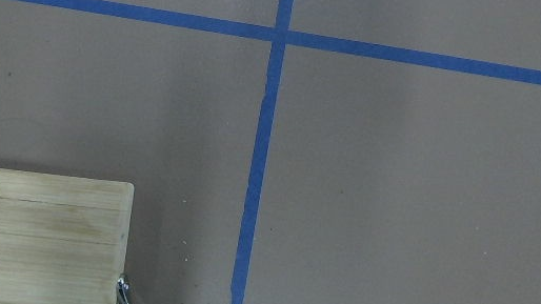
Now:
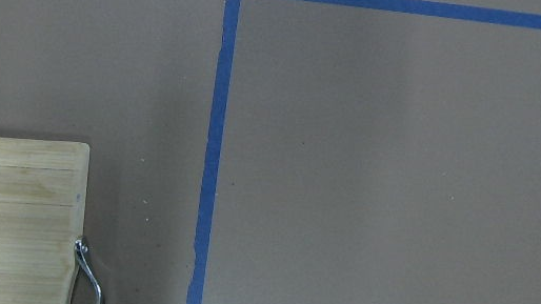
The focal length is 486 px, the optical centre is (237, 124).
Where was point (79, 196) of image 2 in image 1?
[123, 235]
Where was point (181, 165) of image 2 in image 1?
[221, 208]
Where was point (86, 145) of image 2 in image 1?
[132, 186]
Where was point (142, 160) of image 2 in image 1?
[184, 201]
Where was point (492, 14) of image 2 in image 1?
[528, 73]
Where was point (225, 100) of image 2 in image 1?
[266, 146]
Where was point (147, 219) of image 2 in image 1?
[186, 259]
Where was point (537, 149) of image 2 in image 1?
out of view
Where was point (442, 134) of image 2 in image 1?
[476, 188]
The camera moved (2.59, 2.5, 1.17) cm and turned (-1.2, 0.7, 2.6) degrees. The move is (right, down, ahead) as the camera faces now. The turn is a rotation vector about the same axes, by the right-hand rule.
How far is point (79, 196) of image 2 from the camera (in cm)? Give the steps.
In image 1: (123, 235)
Lens distortion: small
With the camera's turn undone = (123, 235) rotated by (1.2, -0.7, -2.6) degrees = (122, 230)
Shift in x = 122 - 79 = 43 px
Pixels from centre = 122 - 237 = -115 px
Depth = (focal length × move right - pixels from centre × move ahead) / shift = (486 × 2.59 - (-115) × 1.17) / 43 = (1258.74 - (-134.55)) / 43 = 1393.29 / 43 = 32.4 cm
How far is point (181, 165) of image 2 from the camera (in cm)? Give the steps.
In image 1: (221, 208)
Lens distortion: small
With the camera's turn undone = (221, 208) rotated by (1.2, -0.7, -2.6) degrees = (219, 198)
Shift in x = 219 - 181 = 38 px
Pixels from centre = 219 - 237 = -18 px
Depth = (focal length × move right - pixels from centre × move ahead) / shift = (486 × 2.59 - (-18) × 1.17) / 38 = (1258.74 - (-21.06)) / 38 = 1279.8 / 38 = 33.7 cm
